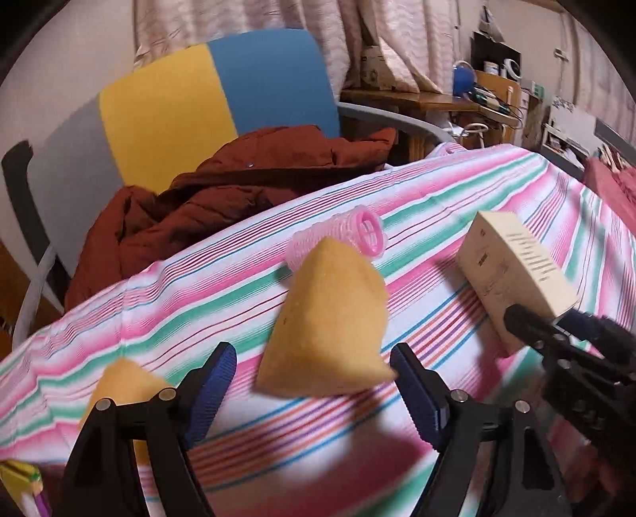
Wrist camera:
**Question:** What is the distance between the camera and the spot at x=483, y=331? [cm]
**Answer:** 14.1 cm.

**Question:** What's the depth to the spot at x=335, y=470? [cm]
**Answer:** 9.9 cm.

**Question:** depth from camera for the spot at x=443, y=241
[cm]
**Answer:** 20.4 cm.

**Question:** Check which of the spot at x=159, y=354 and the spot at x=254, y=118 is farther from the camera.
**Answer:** The spot at x=254, y=118.

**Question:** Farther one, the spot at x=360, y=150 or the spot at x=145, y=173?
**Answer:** The spot at x=145, y=173.

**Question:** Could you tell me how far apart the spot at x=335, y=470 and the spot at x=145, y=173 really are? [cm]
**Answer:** 79.0 cm.

